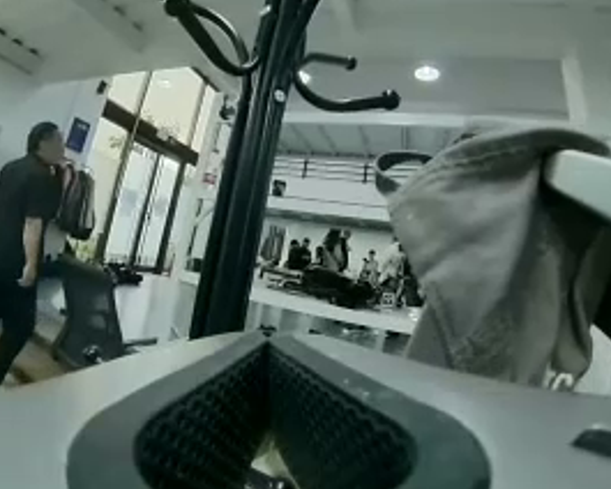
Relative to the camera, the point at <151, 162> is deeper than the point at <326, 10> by 8.2ft.
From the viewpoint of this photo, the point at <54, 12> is 6.7ft away.
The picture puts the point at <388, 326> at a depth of 4.4ft.
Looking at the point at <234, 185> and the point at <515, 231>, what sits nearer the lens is the point at <515, 231>.
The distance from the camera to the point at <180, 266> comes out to 5.1ft.
